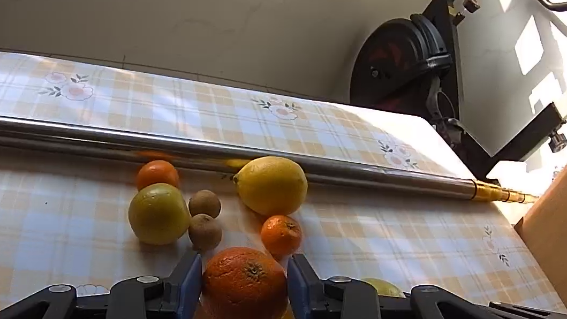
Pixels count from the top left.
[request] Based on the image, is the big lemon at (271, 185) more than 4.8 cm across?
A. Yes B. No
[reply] A. Yes
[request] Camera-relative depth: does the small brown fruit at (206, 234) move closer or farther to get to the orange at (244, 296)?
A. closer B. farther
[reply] A. closer
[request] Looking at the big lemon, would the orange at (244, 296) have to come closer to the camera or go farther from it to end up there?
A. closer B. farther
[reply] B. farther
